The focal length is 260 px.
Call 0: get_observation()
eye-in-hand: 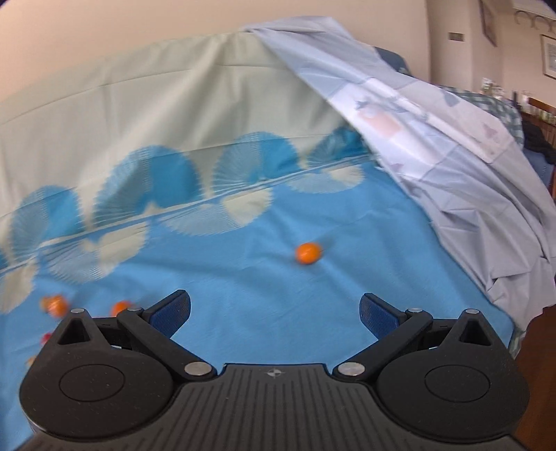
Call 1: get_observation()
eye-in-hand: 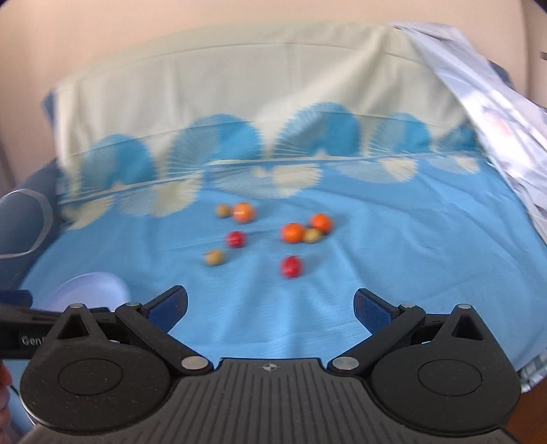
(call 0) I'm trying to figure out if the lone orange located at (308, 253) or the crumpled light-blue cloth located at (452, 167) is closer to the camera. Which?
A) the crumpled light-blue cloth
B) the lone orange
B
